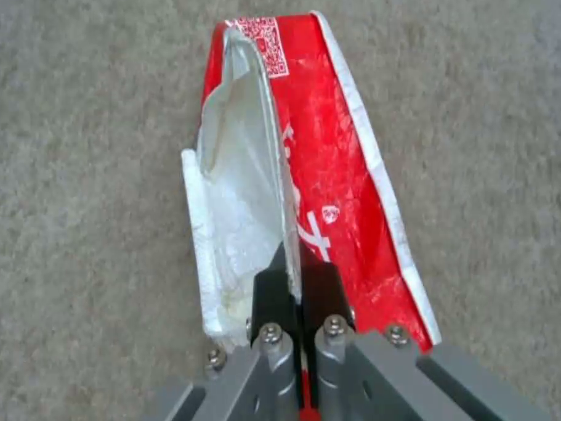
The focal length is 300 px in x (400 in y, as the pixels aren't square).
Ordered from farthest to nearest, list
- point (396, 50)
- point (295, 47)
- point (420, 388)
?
point (396, 50)
point (295, 47)
point (420, 388)

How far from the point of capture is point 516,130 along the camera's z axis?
0.18 metres

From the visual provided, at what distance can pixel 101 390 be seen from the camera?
0.452ft

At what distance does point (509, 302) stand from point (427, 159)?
2.77 inches

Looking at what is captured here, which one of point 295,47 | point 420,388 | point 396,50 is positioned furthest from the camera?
point 396,50

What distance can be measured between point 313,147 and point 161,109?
9.1cm

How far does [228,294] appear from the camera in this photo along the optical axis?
128 mm

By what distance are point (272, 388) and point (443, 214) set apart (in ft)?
0.43

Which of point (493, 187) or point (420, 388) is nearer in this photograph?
point (420, 388)

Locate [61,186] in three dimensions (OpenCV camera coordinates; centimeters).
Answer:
(-11.6, -1.0, 15.7)

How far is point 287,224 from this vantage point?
0.11m

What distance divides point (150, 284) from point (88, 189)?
5.2 centimetres

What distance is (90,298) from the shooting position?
14.6 cm

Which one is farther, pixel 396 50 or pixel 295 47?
pixel 396 50

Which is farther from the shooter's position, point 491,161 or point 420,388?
point 491,161

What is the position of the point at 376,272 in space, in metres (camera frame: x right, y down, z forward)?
(0.043, 0.021, 0.136)

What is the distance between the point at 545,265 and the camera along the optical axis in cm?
16.6

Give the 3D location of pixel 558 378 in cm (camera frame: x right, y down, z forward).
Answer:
(14.0, 6.3, 15.4)

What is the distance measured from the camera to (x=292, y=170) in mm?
136

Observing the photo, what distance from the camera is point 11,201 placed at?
153mm

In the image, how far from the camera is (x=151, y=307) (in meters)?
0.15

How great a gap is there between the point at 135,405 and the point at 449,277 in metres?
0.16

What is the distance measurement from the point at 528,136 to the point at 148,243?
0.22 metres
